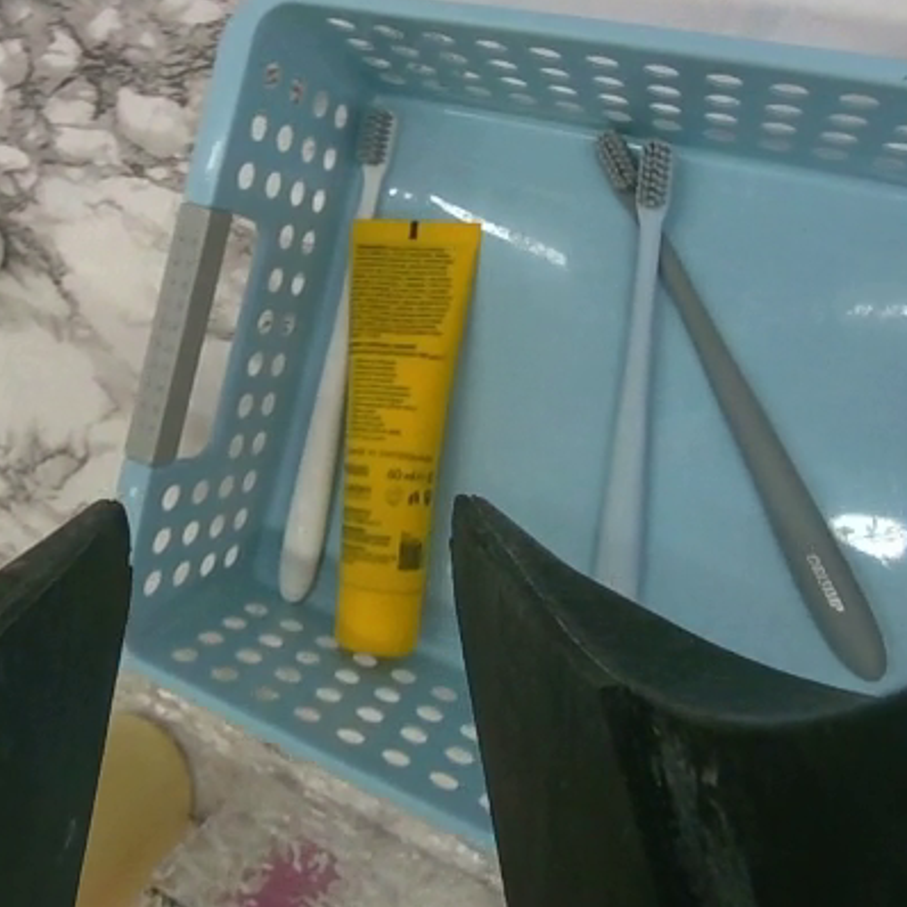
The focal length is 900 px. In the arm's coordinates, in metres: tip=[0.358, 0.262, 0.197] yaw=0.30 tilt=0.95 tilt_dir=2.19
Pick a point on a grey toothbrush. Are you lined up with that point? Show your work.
Grey toothbrush: pixel (821, 568)
Where the gripper would land if it went straight down: (514, 461)
Gap right in the picture ~ 0.092 m
Gap up in the picture ~ -0.031 m
Picture right, in the arm's axes = (cos(yaw), sin(yaw)) = (cos(0.30), sin(0.30)) = (0.955, 0.296)
Picture up, in the arm's axes = (-sin(yaw), cos(yaw)) = (-0.296, 0.955)
Move = gap right * picture right + gap up * picture up = 0.092 * (0.955, 0.296) + (-0.031) * (-0.296, 0.955) = (0.097, -0.002) m
New position = tip + move = (0.358, 0.262) + (0.097, -0.002) = (0.455, 0.260) m
Length of the move = sqrt(0.097**2 + (-0.002)**2) = 0.097 m
Lined up (within 0.02 m)? 0.097 >= 0.02, so no
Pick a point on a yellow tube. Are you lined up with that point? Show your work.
Yellow tube: pixel (411, 265)
Where the gripper would land if it went straight down: (514, 461)
Gap right in the picture ~ -0.032 m
Gap up in the picture ~ 0.069 m
Picture right, in the arm's axes = (cos(yaw), sin(yaw)) = (cos(0.30), sin(0.30)) = (0.955, 0.296)
Picture up, in the arm's axes = (-sin(yaw), cos(yaw)) = (-0.296, 0.955)
Move = gap right * picture right + gap up * picture up = -0.032 * (0.955, 0.296) + 0.069 * (-0.296, 0.955) = (-0.051, 0.056) m
New position = tip + move = (0.358, 0.262) + (-0.051, 0.056) = (0.307, 0.318) m
Length of the move = sqrt((-0.051)**2 + 0.056**2) = 0.076 m
Lined up (within 0.02 m)? 0.076 >= 0.02, so no
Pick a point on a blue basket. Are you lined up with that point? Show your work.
Blue basket: pixel (855, 226)
Where the gripper would land if it went straight down: (514, 461)
Gap right in the picture ~ 0.103 m
Gap up in the picture ~ 0.071 m
Picture right, in the arm's axes = (cos(yaw), sin(yaw)) = (cos(0.30), sin(0.30)) = (0.955, 0.296)
Picture up, in the arm's axes = (-sin(yaw), cos(yaw)) = (-0.296, 0.955)
Move = gap right * picture right + gap up * picture up = 0.103 * (0.955, 0.296) + 0.071 * (-0.296, 0.955) = (0.077, 0.098) m
New position = tip + move = (0.358, 0.262) + (0.077, 0.098) = (0.435, 0.360) m
Length of the move = sqrt(0.077**2 + 0.098**2) = 0.125 m
Lined up (within 0.02 m)? 0.125 >= 0.02, so no
